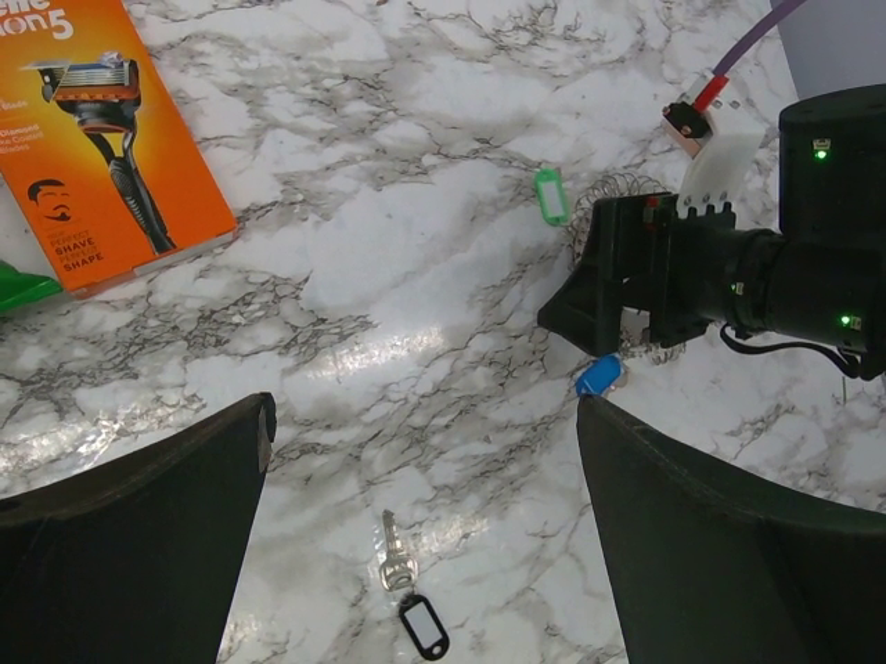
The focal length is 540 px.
**By how much, and which way, is the green-tagged key located at [548, 183] off to the side of the gripper?**
right by 9.3 cm

**Estimate how far from the lens the stiff silver key located at [398, 570] is.**
36.4 cm

**How deep is the green-tagged key located at [548, 183] relative to the fingertips, in the gripper's pointing direction?**
31.1 cm

